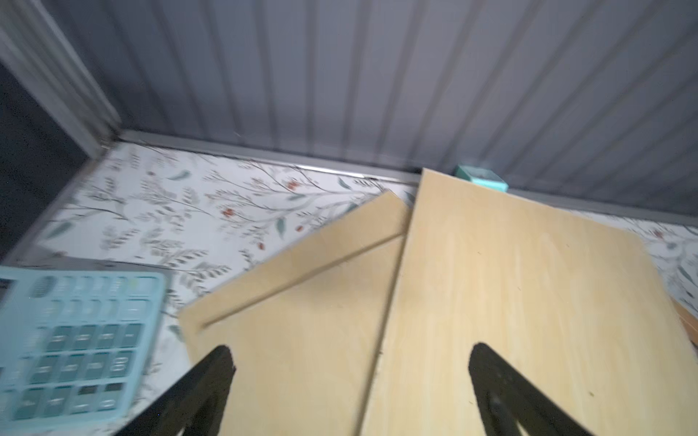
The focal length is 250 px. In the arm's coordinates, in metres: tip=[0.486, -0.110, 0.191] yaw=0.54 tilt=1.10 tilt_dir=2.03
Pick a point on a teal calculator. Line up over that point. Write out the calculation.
Teal calculator: pixel (75, 347)
Spot straight below the gripper: (324, 383)
Offset right in the picture ≈ -0.220 m
Offset up in the picture ≈ 0.024 m
Picture right, in the arm's axes = (cos(yaw), sin(yaw)) = (cos(0.54), sin(0.54)) = (0.858, 0.514)
Picture up, in the arm's axes = (-sin(yaw), cos(yaw)) = (-0.514, 0.858)
Move = offset right * picture right + offset up * picture up = -0.220 * (0.858, 0.514) + 0.024 * (-0.514, 0.858) = (-0.201, -0.092) m
New position = tip + move = (0.486, -0.110) + (-0.201, -0.092) = (0.285, -0.202) m
Distance to move = sqrt((-0.201)^2 + (-0.092)^2) = 0.221 m
Lined up before the move (within 0.02 m)? 0.221 >= 0.02, so no
